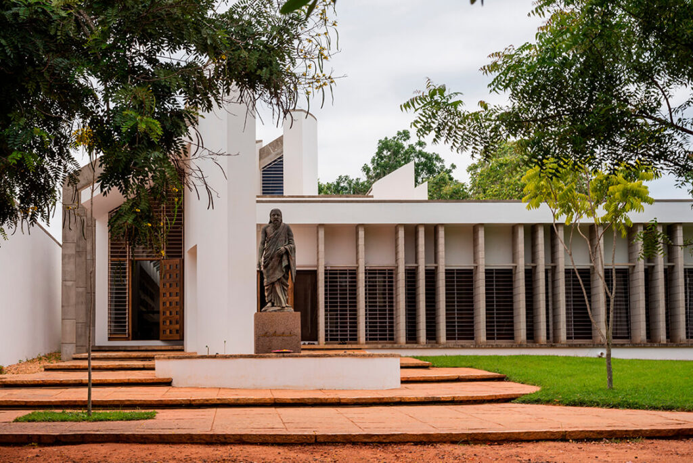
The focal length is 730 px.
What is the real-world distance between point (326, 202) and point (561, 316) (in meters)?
6.64

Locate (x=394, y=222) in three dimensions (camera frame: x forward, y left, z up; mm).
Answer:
(18750, -1238, 234)

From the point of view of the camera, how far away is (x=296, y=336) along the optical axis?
12.3 meters

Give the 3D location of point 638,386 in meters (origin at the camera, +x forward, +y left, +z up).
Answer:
(11.24, -4.48, -2.38)

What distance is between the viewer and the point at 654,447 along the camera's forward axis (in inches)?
281

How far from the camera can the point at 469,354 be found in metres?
18.4

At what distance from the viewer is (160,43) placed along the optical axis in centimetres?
549

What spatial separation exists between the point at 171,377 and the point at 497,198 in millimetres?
25540

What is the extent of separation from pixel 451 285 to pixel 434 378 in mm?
6550

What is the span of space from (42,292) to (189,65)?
14.6m

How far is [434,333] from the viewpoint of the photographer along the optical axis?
62.3 feet

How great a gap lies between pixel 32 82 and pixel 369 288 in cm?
1451

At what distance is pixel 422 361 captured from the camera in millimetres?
15852

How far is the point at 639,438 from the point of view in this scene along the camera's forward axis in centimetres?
756

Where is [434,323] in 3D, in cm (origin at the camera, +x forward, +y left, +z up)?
(1903, -228, -240)

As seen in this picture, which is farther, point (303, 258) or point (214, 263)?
point (303, 258)

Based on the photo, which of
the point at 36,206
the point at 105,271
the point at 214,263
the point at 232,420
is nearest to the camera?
the point at 36,206

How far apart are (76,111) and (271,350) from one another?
7.28 meters

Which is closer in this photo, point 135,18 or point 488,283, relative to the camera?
point 135,18

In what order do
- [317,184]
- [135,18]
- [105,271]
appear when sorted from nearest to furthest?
[135,18], [105,271], [317,184]

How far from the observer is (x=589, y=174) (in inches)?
473

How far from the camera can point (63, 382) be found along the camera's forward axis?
11680 millimetres
